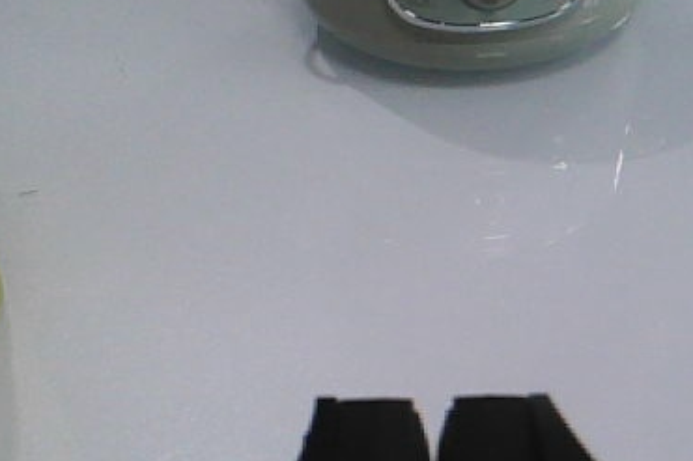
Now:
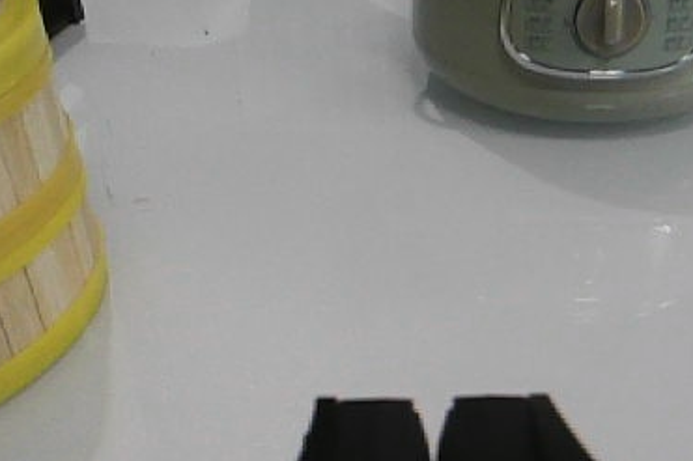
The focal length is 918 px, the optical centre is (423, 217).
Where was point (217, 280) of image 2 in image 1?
[116, 279]
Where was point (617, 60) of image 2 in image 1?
[502, 12]
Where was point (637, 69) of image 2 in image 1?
[523, 19]
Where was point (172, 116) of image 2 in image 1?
[52, 92]
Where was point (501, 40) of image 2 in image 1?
out of view
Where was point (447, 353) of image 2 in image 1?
[352, 339]
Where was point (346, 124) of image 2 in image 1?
[236, 87]
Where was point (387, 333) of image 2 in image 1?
[292, 322]
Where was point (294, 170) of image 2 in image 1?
[186, 146]
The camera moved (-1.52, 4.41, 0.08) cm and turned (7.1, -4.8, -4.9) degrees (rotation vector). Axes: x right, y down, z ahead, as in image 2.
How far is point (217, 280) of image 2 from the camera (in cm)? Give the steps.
Same point in image 1: (116, 279)
Lens distortion: small
Without the rotation = (116, 279) rotated by (-7.1, 4.8, 4.9) degrees = (187, 369)
Shift in y = 369 - 280 = 89 px
Pixels from centre = 369 - 217 = 152 px
Depth = (focal length * move down - pixels from centre * move ahead) / shift = (918 * 4.41 - 152 * 0.08) / 89 = (4048.38 - 12.16) / 89 = 4036.22 / 89 = 45.4 cm
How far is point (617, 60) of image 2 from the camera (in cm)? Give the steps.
Same point in image 1: (502, 12)
Lens distortion: small
Without the rotation = (502, 12) rotated by (-7.1, 4.8, 4.9) degrees = (590, 138)
Shift in y = 138 - 60 = 78 px
Pixels from centre = 138 - 217 = -79 px
Depth = (focal length * move down - pixels from centre * move ahead) / shift = (918 * 4.41 - (-79) * 0.08) / 78 = (4048.38 - (-6.32)) / 78 = 4054.7 / 78 = 52.0 cm
